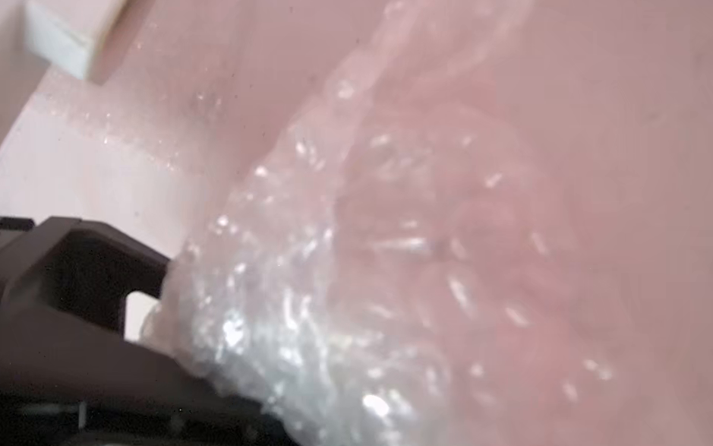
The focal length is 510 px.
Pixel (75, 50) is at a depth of 9.0cm.
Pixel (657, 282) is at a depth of 13.8cm.
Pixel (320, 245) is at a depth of 7.4cm.
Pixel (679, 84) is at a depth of 13.9cm.
